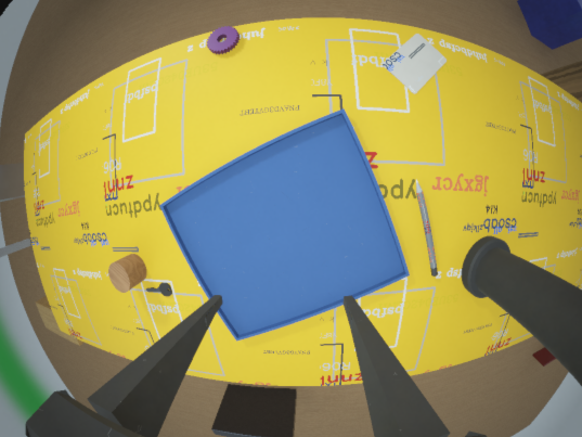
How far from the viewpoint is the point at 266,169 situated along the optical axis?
0.254 m

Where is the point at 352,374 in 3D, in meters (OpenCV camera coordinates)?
(0.093, 0.241, 0.296)

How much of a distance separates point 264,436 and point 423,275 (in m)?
1.419

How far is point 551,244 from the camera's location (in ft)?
0.750

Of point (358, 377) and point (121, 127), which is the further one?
point (358, 377)

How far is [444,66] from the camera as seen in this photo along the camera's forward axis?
213mm

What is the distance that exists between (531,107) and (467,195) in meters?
0.223

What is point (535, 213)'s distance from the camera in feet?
0.742

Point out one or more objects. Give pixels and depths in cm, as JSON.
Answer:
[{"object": "gear", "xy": [227, 43], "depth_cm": 22.6}, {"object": "pen", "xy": [427, 230], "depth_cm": 24.3}, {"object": "key", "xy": [162, 288], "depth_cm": 29.4}, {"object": "cylinder", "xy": [127, 272], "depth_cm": 25.4}, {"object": "tray", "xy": [288, 229], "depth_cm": 26.3}, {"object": "card", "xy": [414, 63], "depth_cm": 21.7}]

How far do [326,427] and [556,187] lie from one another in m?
2.232

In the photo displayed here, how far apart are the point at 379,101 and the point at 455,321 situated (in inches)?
12.97

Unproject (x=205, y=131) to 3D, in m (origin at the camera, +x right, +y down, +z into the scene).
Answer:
(-0.103, -0.104, 0.256)

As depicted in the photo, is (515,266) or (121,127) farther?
(121,127)

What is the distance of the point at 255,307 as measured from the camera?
11.18 inches

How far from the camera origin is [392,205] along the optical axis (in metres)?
0.251

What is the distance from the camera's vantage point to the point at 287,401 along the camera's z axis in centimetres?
122.0

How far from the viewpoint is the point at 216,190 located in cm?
26.3

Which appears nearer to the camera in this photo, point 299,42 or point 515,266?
point 515,266
